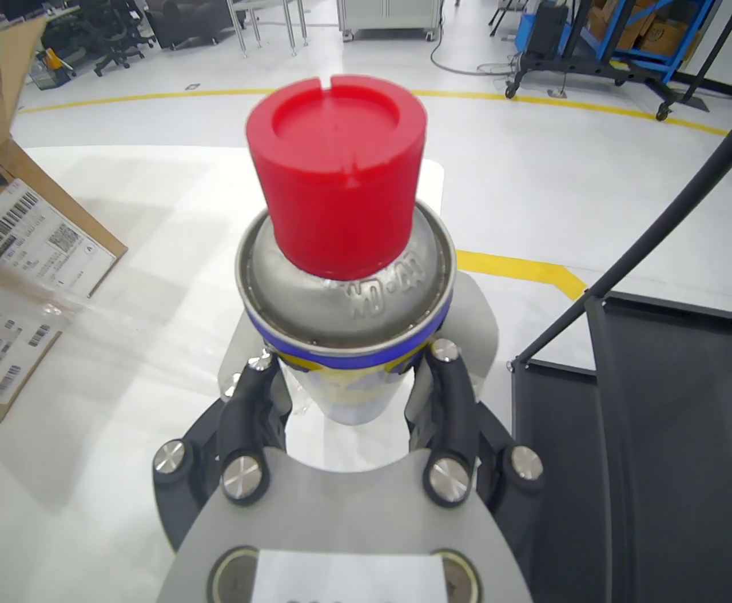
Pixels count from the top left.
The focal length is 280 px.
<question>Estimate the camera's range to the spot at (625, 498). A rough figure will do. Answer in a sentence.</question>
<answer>The spot at (625, 498) lies at roughly 0.3 metres from the camera.</answer>
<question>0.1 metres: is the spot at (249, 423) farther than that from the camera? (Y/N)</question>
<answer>N</answer>
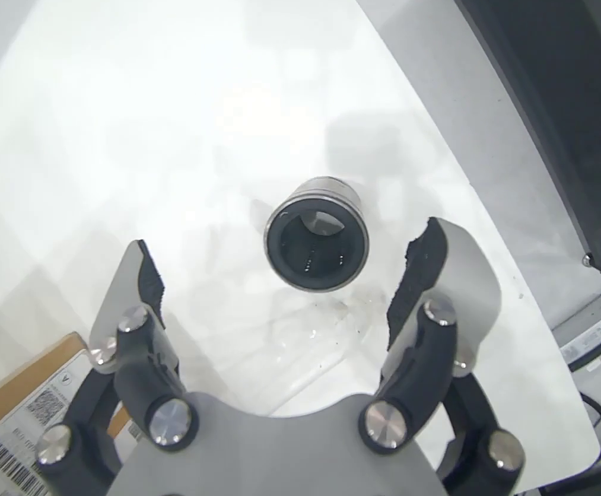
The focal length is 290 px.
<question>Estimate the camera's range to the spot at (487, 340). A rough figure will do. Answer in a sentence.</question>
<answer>The spot at (487, 340) lies at roughly 0.2 metres from the camera.</answer>
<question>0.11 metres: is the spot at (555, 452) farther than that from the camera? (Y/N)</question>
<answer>Y</answer>
